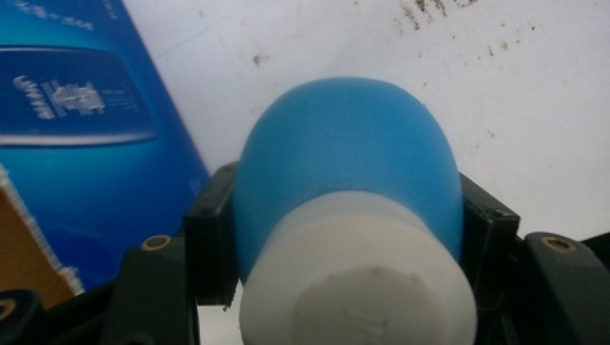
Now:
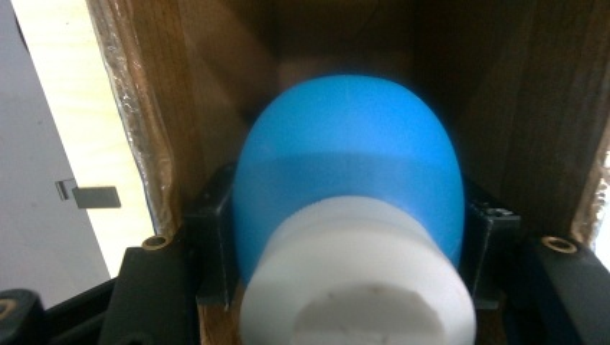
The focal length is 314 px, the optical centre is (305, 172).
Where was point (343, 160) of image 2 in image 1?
moved
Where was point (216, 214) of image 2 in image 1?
on the gripper
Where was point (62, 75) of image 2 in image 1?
out of view
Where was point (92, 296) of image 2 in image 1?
on the gripper
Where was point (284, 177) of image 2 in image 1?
moved
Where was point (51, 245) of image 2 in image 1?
out of view
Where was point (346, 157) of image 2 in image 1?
moved
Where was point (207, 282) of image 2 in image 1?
on the gripper
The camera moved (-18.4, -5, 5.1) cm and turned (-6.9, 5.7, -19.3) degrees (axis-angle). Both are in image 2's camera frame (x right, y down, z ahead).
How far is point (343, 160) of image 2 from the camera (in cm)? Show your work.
Same point in image 1: it moved, so can't triangulate
Depth by eye ≈ 6.9 cm
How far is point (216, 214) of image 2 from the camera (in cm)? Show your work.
Same point in image 1: it moves with the camera, so can't triangulate
Depth by eye ≈ 7.2 cm
